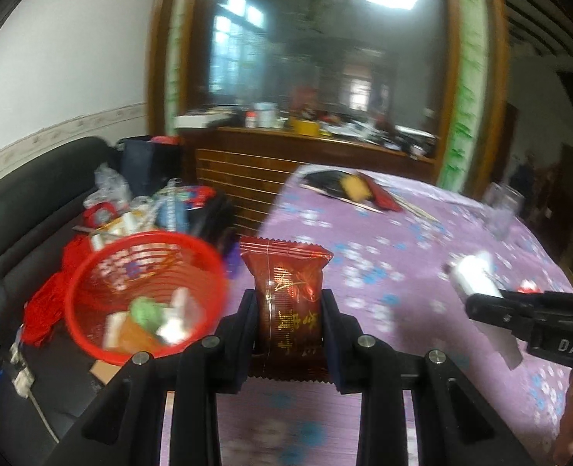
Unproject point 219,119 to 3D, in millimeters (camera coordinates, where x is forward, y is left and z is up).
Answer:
(958, 307, 517)

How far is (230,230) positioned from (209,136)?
18.39 inches

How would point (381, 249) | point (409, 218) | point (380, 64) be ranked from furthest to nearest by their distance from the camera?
1. point (380, 64)
2. point (409, 218)
3. point (381, 249)

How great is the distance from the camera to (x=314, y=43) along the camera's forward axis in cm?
82.3

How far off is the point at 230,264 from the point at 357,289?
2.657ft

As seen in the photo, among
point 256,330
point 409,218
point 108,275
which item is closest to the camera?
point 256,330

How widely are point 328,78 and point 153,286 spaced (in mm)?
1045

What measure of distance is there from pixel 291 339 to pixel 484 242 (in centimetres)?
61.9

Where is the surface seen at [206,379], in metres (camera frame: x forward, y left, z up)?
(0.061, 0.025, -0.046)

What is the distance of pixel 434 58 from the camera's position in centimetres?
68.6

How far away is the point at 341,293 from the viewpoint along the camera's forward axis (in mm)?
297

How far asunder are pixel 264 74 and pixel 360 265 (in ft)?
3.450

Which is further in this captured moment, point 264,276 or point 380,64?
point 380,64

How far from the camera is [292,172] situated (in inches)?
37.76

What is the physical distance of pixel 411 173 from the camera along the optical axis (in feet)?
2.770

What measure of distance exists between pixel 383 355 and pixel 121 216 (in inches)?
38.16

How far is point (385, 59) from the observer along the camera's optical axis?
0.773 metres

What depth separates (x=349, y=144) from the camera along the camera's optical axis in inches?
33.28

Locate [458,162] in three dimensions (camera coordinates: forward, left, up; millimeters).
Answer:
(902, -842, 346)

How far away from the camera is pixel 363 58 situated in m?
0.802

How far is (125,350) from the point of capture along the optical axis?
18.4 centimetres

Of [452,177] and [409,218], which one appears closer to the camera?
[409,218]

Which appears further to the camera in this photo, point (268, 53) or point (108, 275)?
point (268, 53)
